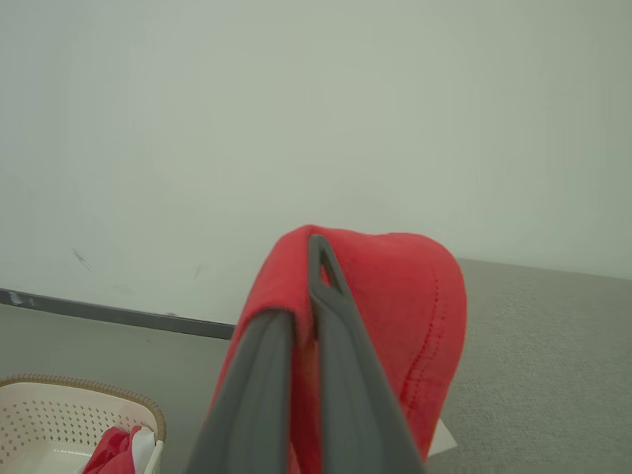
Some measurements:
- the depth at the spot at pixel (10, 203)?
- 59.1 centimeters.
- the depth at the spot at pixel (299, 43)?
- 42.9 centimeters.
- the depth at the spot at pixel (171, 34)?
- 43.0 centimeters.
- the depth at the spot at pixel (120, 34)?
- 43.3 centimeters.
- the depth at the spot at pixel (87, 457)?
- 46.7 centimeters.
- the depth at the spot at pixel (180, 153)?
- 52.1 centimeters.
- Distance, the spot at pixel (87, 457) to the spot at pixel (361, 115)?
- 67.0 centimeters.
